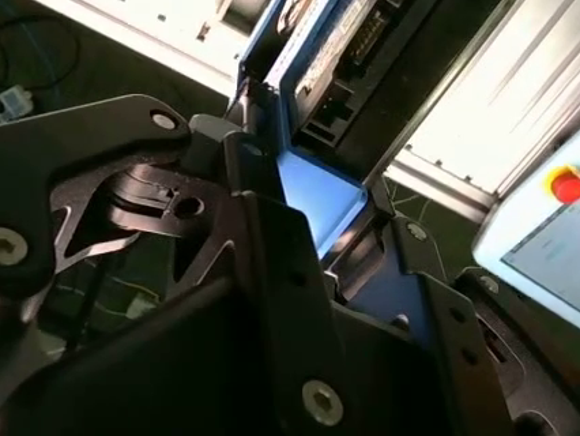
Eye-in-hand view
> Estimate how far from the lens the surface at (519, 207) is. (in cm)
The depth is 56.7 cm.
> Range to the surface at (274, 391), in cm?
The camera is 6.6 cm from the surface at (274, 391).
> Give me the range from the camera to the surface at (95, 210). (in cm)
The camera is 10.3 cm from the surface at (95, 210).
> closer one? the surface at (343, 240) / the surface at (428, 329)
the surface at (428, 329)
